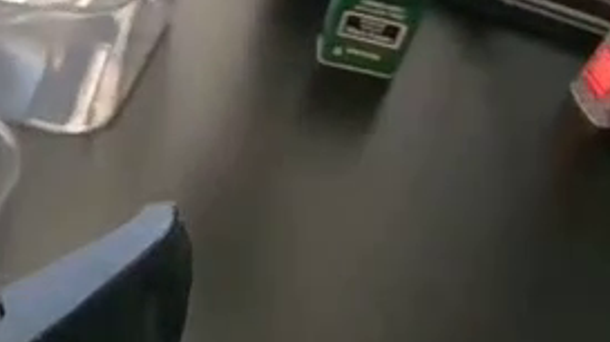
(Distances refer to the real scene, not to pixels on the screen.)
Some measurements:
The Euclidean distance from point (579, 287) to point (608, 251) measures 4.3 centimetres.
The Euclidean distance from point (354, 253) to point (465, 164) measures 11.7 centimetres.
The Euclidean distance from point (52, 83) to point (410, 5) measures 23.0 centimetres.
Of point (465, 164) and point (354, 253), the one nearer the lens is point (354, 253).
Looking through the camera, point (52, 83) is about 44.6 centimetres away.
The photo places point (410, 5) at a depth of 47.5 centimetres.
Point (579, 287) lies at roughly 44.5 centimetres from the camera.
The camera's distance to point (608, 251) comes out to 46.9 centimetres.
